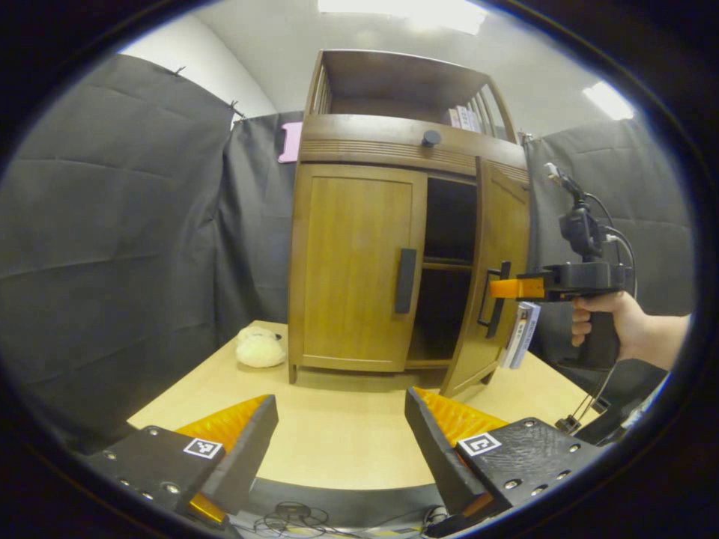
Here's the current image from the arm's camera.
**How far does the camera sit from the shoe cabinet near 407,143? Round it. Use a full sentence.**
From the lens, the shoe cabinet near 407,143 is about 47 cm away.

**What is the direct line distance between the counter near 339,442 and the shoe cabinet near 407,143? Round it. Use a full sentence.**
The segment joining the counter near 339,442 and the shoe cabinet near 407,143 has a length of 73 cm.

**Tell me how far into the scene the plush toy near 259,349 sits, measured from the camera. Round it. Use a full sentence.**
Looking through the camera, the plush toy near 259,349 is about 65 cm away.

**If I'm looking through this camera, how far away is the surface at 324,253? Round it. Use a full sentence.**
Relative to the camera, the surface at 324,253 sits at a depth of 49 cm.

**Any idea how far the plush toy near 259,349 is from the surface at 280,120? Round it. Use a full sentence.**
Measured in 3D, the distance from the plush toy near 259,349 to the surface at 280,120 is 155 cm.

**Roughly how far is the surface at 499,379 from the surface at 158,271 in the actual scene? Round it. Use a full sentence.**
A straight line from the surface at 499,379 to the surface at 158,271 would be 140 cm long.

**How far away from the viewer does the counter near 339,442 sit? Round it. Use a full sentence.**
The counter near 339,442 is at a depth of 35 cm.

